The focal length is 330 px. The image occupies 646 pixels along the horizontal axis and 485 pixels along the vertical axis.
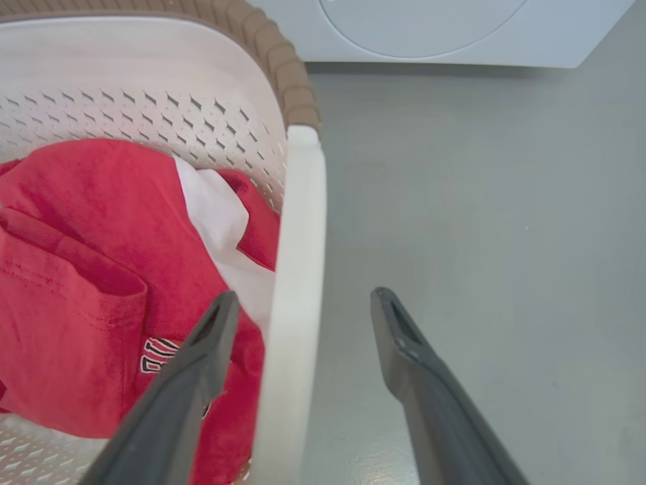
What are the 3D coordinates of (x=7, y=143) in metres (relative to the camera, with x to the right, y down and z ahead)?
(-0.191, -0.061, 0.186)

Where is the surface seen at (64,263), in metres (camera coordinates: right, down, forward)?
(-0.124, 0.010, 0.147)

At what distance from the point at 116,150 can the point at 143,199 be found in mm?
33

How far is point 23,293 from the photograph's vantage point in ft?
0.472

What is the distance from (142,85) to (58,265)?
0.093m

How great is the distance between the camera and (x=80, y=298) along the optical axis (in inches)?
5.62

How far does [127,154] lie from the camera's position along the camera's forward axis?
0.169 metres

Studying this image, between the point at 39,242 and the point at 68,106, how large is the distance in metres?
0.072

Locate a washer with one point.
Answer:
[420,27]

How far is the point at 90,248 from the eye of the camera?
0.516 feet

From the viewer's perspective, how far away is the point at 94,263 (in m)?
0.153

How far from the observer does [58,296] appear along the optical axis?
14.5 centimetres

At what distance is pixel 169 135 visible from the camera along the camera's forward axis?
169 mm

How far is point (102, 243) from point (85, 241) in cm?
1.0

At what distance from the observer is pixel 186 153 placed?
17.7 centimetres
